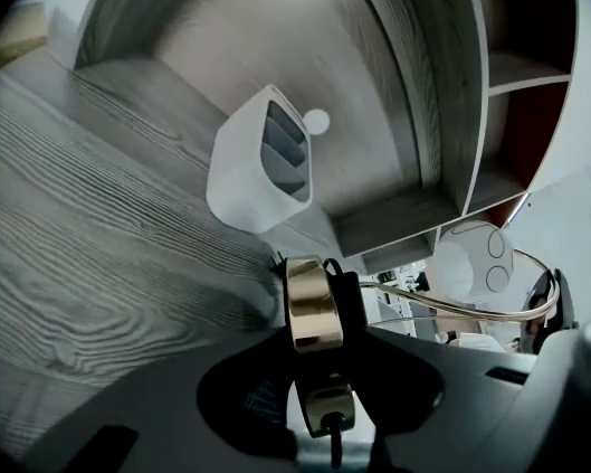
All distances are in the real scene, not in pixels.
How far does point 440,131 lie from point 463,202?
162mm

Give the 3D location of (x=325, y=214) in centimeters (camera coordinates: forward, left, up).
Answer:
(48.1, -8.7, 6.6)

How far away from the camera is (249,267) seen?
19.7cm

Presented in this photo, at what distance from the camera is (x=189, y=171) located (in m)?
0.168

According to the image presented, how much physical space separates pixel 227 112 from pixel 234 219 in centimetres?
20.9

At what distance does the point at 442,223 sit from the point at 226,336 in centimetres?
47.9

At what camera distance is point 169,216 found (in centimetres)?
13.8

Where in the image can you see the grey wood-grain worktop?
[67, 243]

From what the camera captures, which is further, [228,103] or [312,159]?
[312,159]

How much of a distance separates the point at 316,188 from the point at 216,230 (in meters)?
0.305

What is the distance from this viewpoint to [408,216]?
38.7cm

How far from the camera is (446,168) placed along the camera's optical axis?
11.31 inches

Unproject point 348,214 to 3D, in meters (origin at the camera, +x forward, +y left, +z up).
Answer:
(0.506, -0.162, 0.071)

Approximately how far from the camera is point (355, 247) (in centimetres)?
45.3

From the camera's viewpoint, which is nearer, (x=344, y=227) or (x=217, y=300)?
(x=217, y=300)

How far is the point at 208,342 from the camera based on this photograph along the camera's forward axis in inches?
4.89

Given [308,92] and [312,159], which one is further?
[312,159]

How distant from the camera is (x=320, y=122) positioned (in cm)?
27.7
